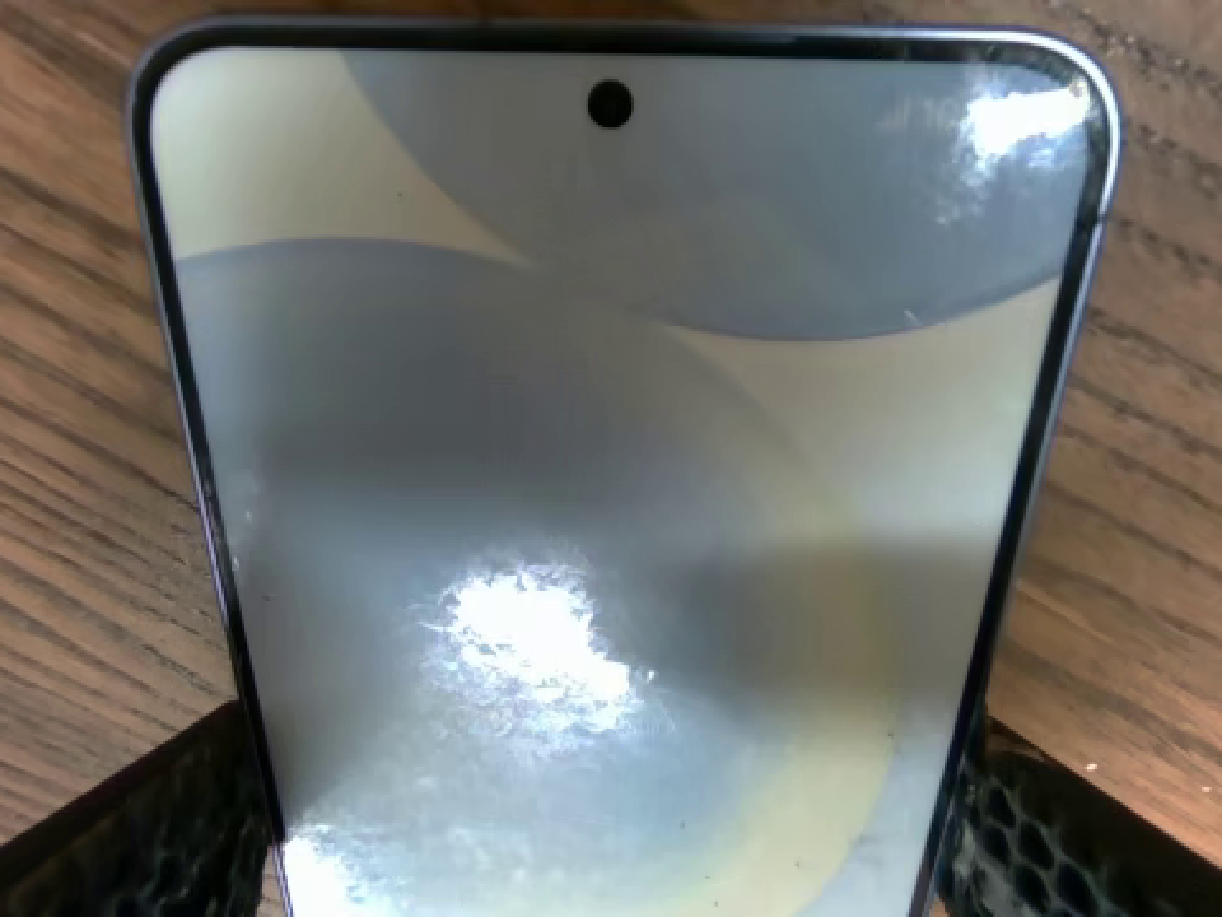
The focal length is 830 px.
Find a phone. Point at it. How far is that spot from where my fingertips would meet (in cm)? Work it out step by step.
Where the fingertips would meet: at (612, 753), depth ≈ 9.5 cm
Phone: at (622, 289), depth ≈ 6.3 cm
Ahead = object depth - fingertip depth = 6.3 - 9.5 = -3.2 cm
Right of the fingertips ≈ 0.1 cm
Down from the fingertips ≈ -4.7 cm
Straight-line distance = sqrt(ahead^2 + right^2 + down^2) = sqrt((-3.2)^2 + 0.1^2 + (-4.7)^2) = 5.7 cm
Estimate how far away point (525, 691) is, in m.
0.078
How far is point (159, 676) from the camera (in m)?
0.096
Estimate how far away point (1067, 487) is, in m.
0.082
